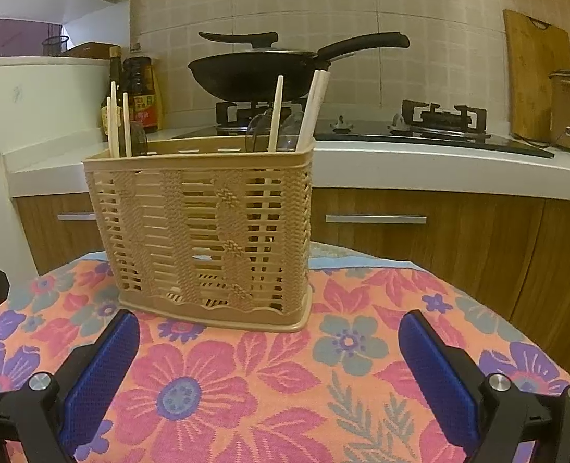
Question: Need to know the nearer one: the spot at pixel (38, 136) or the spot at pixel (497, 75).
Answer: spot at pixel (38, 136)

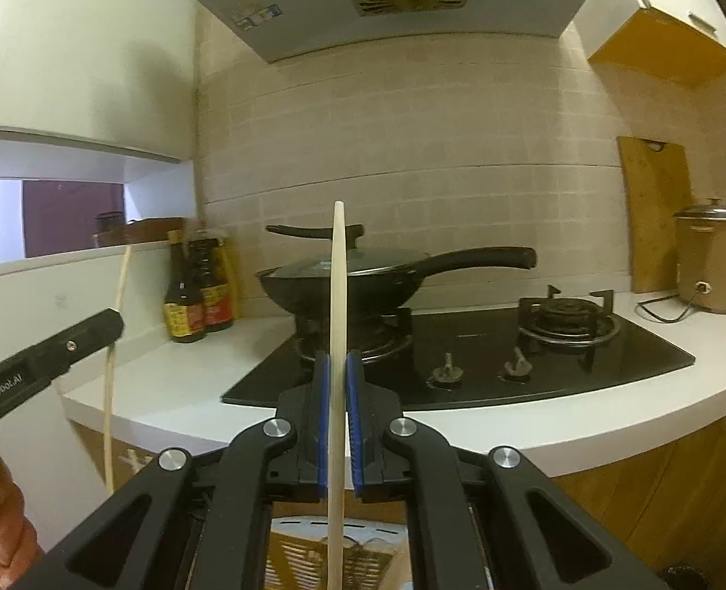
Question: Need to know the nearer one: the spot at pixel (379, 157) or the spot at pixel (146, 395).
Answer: spot at pixel (146, 395)

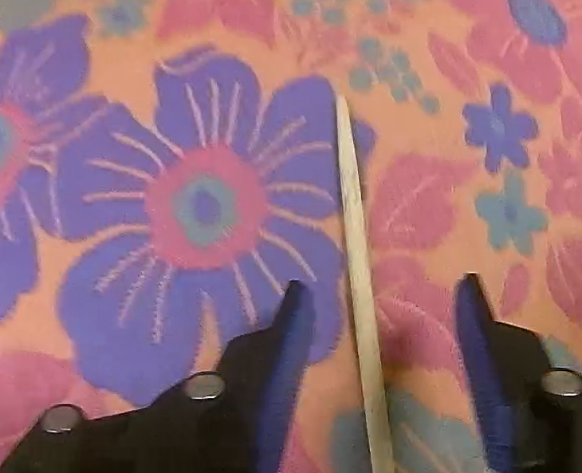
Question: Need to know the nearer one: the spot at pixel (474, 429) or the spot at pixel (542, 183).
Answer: spot at pixel (474, 429)

